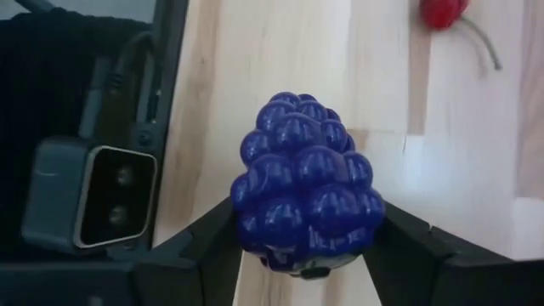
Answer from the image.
The spot at (x=352, y=173) is how far from the camera, in cm? Number only. Answer: 8.3
Is the spot at (x=148, y=17) located more distant from the camera compared to the spot at (x=95, y=235)? Answer: Yes.
What's the front-to-back distance from the spot at (x=343, y=237) to the spot at (x=374, y=156), relative to the camera, in cm? Number only. Answer: 7.1
Could you estimate how far the spot at (x=161, y=177) is from the camera, in cm? Number only. Answer: 16.0
What distance separates the spot at (x=209, y=286) from the camera, in cm? Number only. Answer: 6.6
Taking depth into account, what's the distance between the spot at (x=148, y=17) and the spot at (x=95, y=235), in cm? Number only. Answer: 13.1
